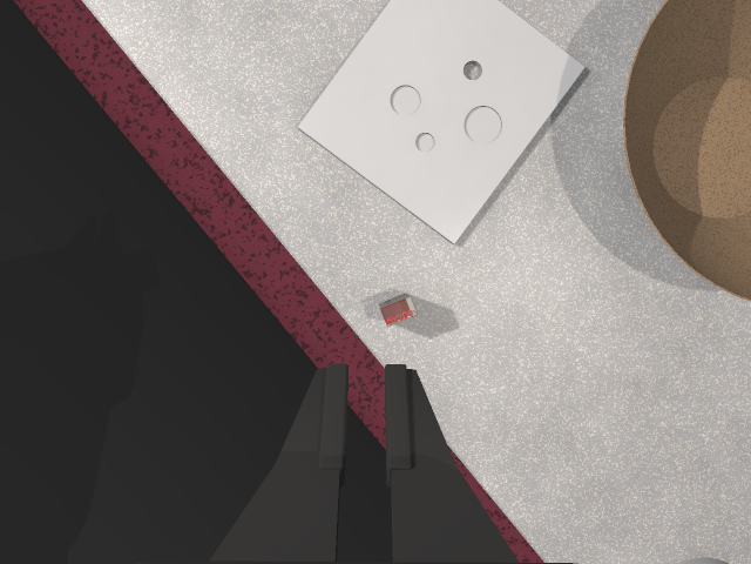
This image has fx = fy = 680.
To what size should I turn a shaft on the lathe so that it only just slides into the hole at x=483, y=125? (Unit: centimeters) approx. 3.1 cm
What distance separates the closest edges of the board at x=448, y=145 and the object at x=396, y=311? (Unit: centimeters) approx. 5.5 cm
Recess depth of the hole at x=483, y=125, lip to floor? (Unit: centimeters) approx. 0.3 cm
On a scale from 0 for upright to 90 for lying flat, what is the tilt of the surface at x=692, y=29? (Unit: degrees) approx. 33 deg
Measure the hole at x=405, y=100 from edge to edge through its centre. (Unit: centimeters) approx. 2.5 cm
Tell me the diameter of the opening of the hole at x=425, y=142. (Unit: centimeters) approx. 1.6 cm
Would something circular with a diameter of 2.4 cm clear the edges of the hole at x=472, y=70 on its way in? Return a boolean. false
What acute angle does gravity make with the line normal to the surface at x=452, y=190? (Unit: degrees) approx. 0 deg
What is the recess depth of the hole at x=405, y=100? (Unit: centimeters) approx. 0.3 cm
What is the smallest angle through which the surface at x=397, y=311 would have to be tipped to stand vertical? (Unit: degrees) approx. 90 deg
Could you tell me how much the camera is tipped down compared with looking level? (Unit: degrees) approx. 87 deg
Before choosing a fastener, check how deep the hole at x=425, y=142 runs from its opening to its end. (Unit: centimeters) approx. 0.4 cm
